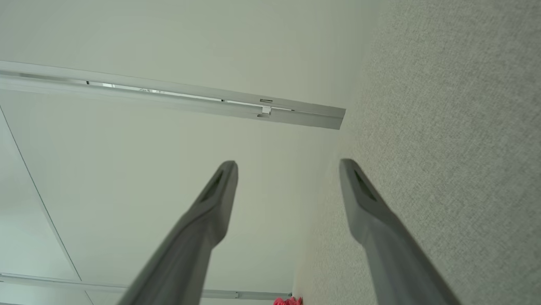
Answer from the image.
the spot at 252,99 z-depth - 73.0 cm
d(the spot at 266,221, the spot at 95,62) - 75.4 cm
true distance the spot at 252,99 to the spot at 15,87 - 66.5 cm
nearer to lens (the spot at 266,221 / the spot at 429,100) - The spot at 429,100
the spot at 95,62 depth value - 67.6 cm
